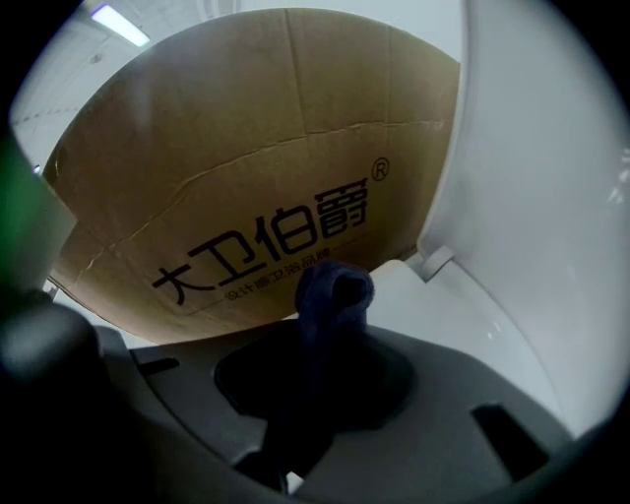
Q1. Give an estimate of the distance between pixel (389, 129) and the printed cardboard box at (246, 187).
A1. Pixel (389, 129) and the printed cardboard box at (246, 187) are 19.4 cm apart.

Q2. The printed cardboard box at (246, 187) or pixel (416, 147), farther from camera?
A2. Comparing how far the printed cardboard box at (246, 187) and pixel (416, 147) are from the camera, the farther is pixel (416, 147).

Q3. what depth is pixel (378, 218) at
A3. The depth of pixel (378, 218) is 25.8 cm.

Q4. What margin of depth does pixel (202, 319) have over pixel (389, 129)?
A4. Pixel (202, 319) is farther from the camera than pixel (389, 129) by 8.0 cm.

